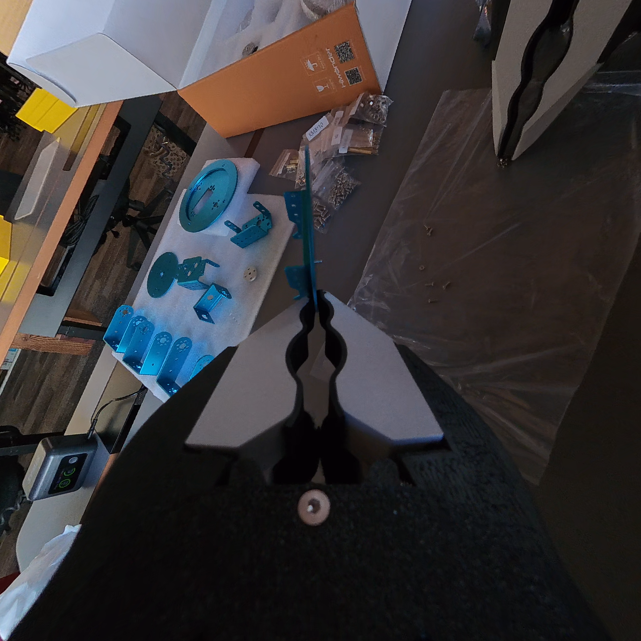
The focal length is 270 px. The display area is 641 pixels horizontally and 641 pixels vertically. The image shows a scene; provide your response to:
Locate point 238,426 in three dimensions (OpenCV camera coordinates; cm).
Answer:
(-2.1, 2.7, 6.8)

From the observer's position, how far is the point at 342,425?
2.80 inches

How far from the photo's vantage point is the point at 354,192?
297 mm

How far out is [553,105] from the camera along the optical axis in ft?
0.607

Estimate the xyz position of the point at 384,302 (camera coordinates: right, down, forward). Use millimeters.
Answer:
(59, -16, 248)

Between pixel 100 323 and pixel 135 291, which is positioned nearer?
pixel 135 291

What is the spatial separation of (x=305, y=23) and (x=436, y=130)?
204 millimetres

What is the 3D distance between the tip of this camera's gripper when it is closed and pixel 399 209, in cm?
16.5

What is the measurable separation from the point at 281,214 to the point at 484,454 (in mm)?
333

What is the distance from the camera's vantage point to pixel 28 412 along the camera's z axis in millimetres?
2453

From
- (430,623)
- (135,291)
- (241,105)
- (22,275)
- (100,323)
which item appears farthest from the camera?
(100,323)

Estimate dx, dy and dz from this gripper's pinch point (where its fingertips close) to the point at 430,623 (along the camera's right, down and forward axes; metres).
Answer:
(0.015, 0.057, -0.115)

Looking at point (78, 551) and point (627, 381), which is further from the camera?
point (627, 381)

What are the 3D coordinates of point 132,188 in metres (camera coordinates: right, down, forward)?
(-1.727, -1.210, 2.465)

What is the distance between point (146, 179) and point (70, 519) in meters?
2.766

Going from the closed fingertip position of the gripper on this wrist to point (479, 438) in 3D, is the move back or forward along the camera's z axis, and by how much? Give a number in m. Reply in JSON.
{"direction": "back", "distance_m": 0.087}

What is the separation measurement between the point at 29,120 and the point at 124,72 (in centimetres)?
115.8

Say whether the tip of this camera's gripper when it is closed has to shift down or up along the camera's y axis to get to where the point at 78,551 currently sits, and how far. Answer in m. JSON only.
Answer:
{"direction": "down", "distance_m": 0.055}

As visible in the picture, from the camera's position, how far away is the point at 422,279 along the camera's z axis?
0.779ft

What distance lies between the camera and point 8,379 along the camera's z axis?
9.724 feet

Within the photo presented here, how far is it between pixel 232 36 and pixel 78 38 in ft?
1.150

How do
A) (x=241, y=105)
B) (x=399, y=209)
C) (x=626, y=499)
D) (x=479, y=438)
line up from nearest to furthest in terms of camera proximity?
(x=479, y=438) → (x=626, y=499) → (x=399, y=209) → (x=241, y=105)

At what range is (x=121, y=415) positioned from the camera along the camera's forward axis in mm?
411

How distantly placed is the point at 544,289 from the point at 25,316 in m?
1.310

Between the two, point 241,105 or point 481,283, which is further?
point 241,105

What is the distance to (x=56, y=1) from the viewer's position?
1.502 ft

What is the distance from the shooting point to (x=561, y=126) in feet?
0.695
